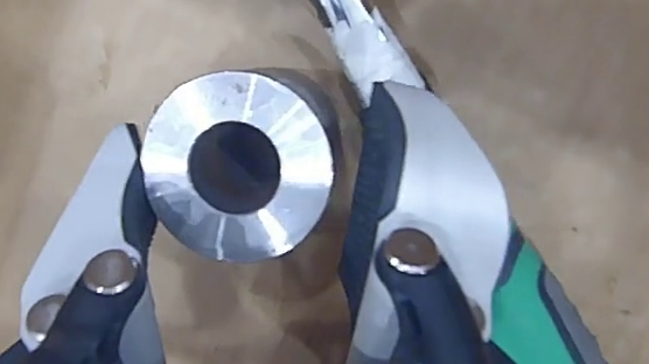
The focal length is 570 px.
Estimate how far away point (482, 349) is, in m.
0.074
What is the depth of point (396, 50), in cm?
13.3
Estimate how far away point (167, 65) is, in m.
0.160
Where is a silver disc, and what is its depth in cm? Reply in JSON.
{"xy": [239, 148], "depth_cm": 11.1}
